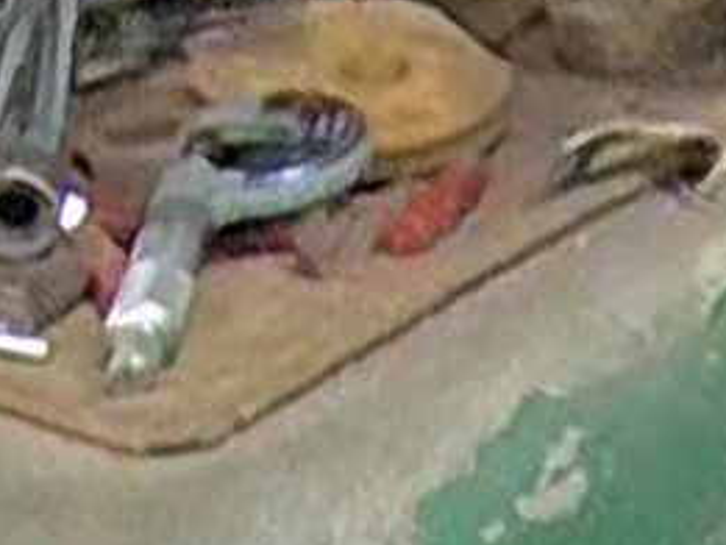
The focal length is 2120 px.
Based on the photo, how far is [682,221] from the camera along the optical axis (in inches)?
20.78

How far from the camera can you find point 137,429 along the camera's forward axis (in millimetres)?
445

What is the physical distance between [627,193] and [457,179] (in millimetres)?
43

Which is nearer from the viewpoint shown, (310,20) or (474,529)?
(474,529)

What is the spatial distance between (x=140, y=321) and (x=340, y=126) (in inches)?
3.93

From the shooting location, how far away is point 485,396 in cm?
45.5

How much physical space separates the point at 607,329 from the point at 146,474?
119mm

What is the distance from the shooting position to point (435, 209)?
0.542m

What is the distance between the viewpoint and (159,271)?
0.499 meters

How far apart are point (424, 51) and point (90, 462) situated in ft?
0.740

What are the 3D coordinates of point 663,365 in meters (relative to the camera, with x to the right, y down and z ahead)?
(0.067, 0.021, 0.481)

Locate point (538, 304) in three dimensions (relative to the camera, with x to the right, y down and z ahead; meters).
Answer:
(0.040, 0.007, 0.495)

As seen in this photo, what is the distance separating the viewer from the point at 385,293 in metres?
0.527

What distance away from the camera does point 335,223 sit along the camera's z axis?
54.6 centimetres

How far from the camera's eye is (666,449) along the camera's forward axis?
0.474m

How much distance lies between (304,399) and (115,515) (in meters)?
0.059

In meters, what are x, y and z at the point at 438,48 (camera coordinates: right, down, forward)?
(0.021, -0.065, 0.621)

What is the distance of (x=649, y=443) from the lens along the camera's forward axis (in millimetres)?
470
